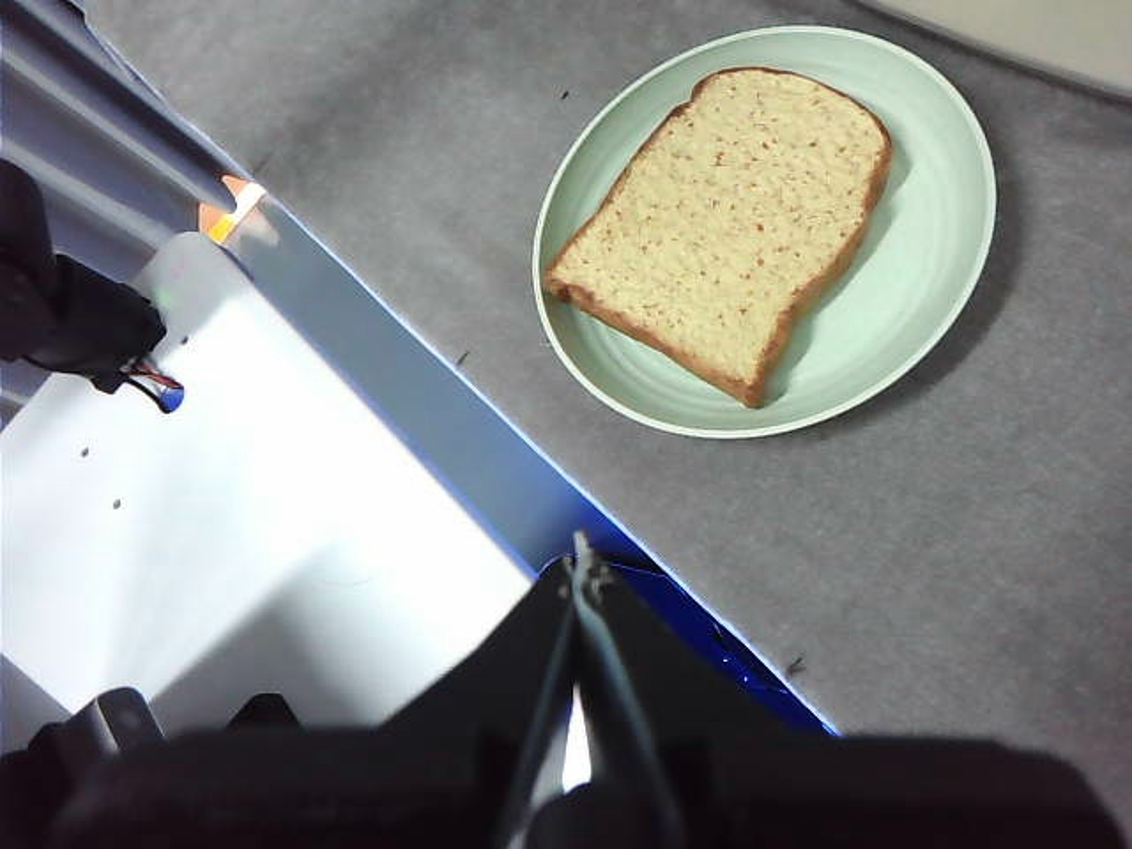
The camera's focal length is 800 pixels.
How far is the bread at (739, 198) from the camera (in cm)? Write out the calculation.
Real size ≈ 14.3 cm
Edges: (648, 344), (813, 80)
Apparent size = √((813 - 648)² + (344 - 80)²) = 311 px
Depth = focal length × real size / apparent size = 800 × 14.3 / 311 = 36.8 cm
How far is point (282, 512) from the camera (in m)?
0.41
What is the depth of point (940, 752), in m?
0.06
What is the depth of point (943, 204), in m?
0.34
